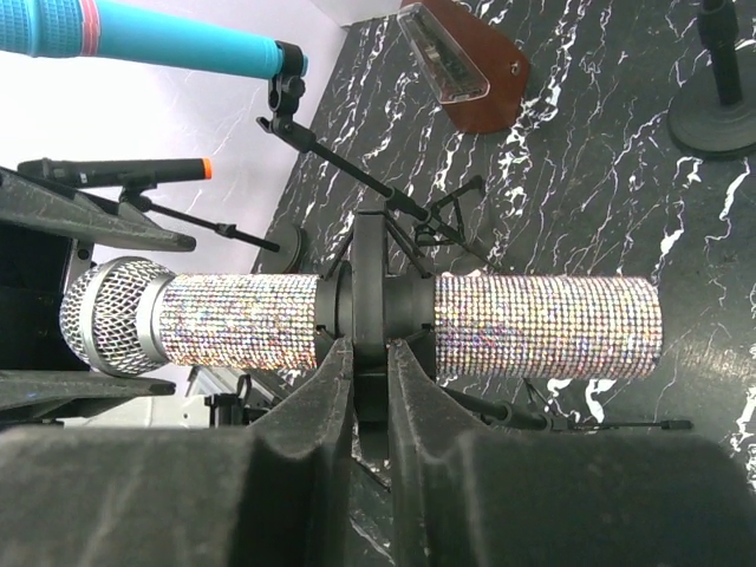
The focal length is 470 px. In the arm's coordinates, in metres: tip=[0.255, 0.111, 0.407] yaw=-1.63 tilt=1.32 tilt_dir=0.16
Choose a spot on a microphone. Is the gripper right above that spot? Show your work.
Microphone: at (135, 318)
Going straight down, the gripper lands at: (649, 430)
Error right in the picture ≈ -0.088 m
Error up in the picture ≈ 0.019 m
Picture right, in the arm's axes = (cos(yaw), sin(yaw)) = (cos(-1.63), sin(-1.63)) = (-0.059, -0.998)
Picture up, in the arm's axes = (-sin(yaw), cos(yaw)) = (0.998, -0.059)
Move = error right × picture right + error up × picture up = -0.088 × (-0.059, -0.998) + 0.019 × (0.998, -0.059) = (0.024, 0.087) m
Target = tip + move = (0.255, 0.111) + (0.024, 0.087) = (0.279, 0.198) m
Distance to move = √(0.024² + 0.087²) = 0.090 m
Lined up (within 0.02 m)? 0.090 ≥ 0.02, so no
